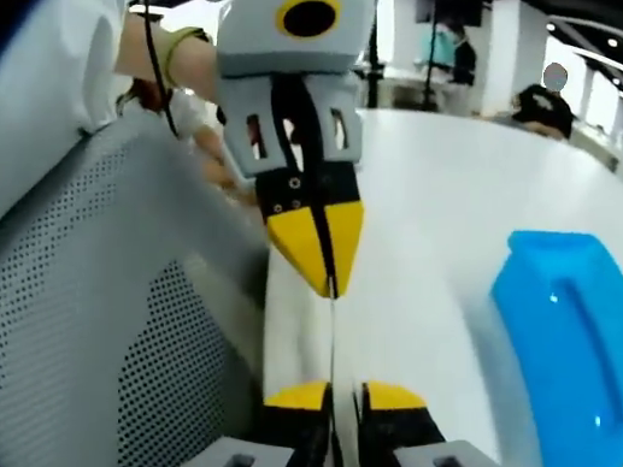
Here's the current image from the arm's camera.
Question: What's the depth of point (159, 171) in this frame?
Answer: around 13.9 centimeters

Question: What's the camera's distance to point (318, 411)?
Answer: around 7.1 centimeters

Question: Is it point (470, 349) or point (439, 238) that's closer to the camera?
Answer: point (470, 349)

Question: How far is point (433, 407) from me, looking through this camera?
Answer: around 10.2 centimeters

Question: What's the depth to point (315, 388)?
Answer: around 8.9 centimeters

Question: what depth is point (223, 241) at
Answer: around 18.5 centimeters

